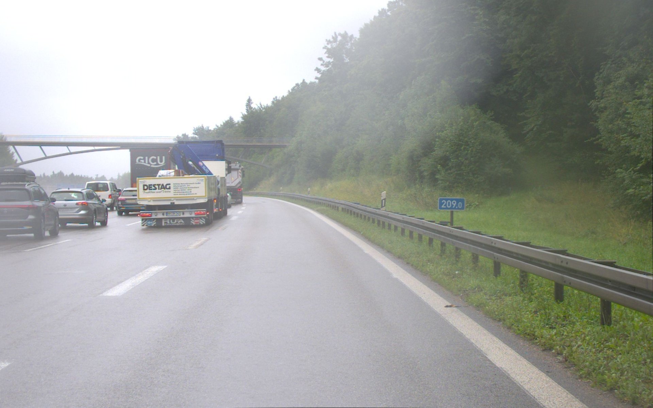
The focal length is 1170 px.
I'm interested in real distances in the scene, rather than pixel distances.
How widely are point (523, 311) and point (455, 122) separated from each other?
161ft

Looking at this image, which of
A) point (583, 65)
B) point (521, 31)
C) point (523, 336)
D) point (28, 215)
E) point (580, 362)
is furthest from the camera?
point (521, 31)

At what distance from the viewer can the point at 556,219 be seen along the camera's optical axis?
147ft

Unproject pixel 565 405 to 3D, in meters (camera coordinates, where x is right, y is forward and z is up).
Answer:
(1.67, 8.05, -1.41)

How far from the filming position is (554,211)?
47.0 meters

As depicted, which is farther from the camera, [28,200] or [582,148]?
[582,148]

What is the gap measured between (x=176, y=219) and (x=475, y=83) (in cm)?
3276

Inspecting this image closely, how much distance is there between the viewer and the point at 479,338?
448 inches

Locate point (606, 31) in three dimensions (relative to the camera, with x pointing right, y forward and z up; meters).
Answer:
(12.78, 52.83, 7.61)

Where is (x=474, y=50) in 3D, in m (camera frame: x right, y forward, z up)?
(9.31, 72.03, 9.18)

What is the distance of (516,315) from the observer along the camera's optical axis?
1268 centimetres

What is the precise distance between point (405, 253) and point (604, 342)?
14.2m

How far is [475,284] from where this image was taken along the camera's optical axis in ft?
53.1

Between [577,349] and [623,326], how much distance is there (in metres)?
2.01

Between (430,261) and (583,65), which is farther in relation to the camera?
(583,65)

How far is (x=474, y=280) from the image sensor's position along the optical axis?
1746 centimetres

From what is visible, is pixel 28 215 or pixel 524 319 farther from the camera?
pixel 28 215

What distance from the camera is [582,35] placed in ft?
196

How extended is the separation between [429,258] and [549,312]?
10291 millimetres

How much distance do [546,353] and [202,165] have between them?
41.7m

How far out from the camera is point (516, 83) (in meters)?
76.5

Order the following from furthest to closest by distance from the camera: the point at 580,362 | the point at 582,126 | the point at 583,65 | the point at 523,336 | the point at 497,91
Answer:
1. the point at 497,91
2. the point at 582,126
3. the point at 583,65
4. the point at 523,336
5. the point at 580,362

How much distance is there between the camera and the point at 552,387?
8.71m
